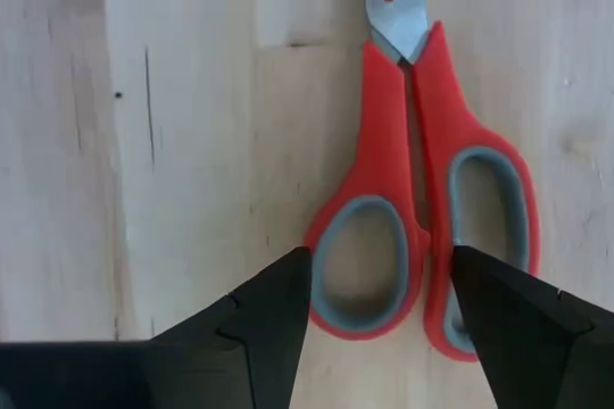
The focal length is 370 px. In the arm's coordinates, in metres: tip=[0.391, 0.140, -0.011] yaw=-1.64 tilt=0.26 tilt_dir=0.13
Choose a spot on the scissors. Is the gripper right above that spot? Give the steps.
Scissors: at (375, 186)
Where the gripper would land: (393, 267)
Offset right in the picture ≈ -0.005 m
Offset up in the picture ≈ 0.024 m
Picture right, in the arm's axes = (cos(yaw), sin(yaw)) = (cos(-1.64), sin(-1.64)) = (-0.069, -0.998)
Picture up, in the arm's axes = (-sin(yaw), cos(yaw)) = (0.998, -0.069)
Move = offset right · picture right + offset up · picture up = -0.005 · (-0.069, -0.998) + 0.024 · (0.998, -0.069) = (0.024, 0.003) m
Goal = tip + move = (0.391, 0.140) + (0.024, 0.003) = (0.415, 0.143) m
Length of the move = √(0.024² + 0.003²) = 0.024 m
Lined up (within 0.02 m)? 0.024 ≥ 0.02, so no
